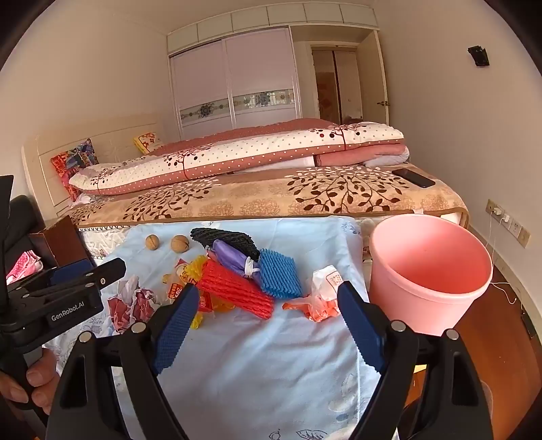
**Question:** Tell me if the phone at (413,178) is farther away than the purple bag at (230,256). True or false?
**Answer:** True.

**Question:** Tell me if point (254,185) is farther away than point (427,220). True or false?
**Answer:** True.

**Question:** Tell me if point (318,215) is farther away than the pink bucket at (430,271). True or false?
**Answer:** True.

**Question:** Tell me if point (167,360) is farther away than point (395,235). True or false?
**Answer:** False.

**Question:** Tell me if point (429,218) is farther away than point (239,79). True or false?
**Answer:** False.

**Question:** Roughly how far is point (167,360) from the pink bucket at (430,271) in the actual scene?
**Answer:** roughly 45.7 centimetres

